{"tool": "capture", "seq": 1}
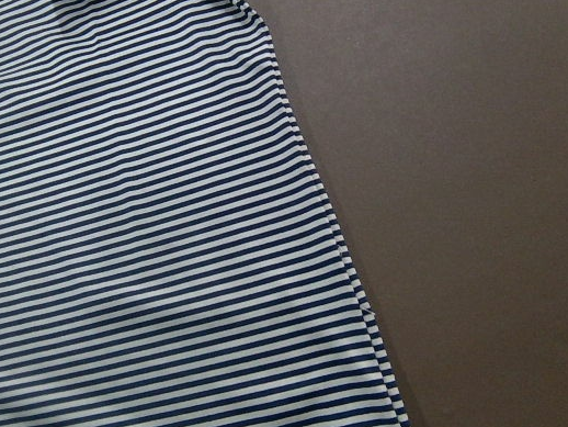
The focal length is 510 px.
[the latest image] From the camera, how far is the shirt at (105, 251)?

304 millimetres

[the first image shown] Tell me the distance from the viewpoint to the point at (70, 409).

285 millimetres

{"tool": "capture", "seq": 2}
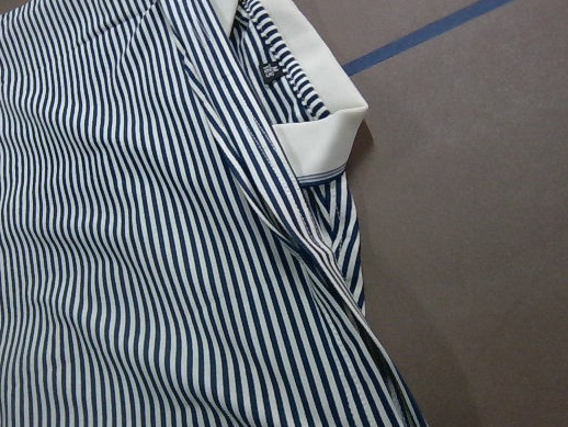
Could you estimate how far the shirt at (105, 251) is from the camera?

334 millimetres

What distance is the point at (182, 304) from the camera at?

299 millimetres

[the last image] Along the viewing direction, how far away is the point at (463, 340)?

243 millimetres

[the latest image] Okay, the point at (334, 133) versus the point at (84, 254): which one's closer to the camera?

the point at (334, 133)

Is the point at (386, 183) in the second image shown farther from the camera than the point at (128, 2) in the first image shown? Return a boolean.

false

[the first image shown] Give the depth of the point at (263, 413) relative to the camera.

269 millimetres

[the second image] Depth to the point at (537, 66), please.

274 millimetres

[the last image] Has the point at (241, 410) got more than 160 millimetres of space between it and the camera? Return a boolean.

true

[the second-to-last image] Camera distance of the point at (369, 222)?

283 millimetres

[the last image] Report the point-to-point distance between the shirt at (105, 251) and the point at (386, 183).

188 millimetres

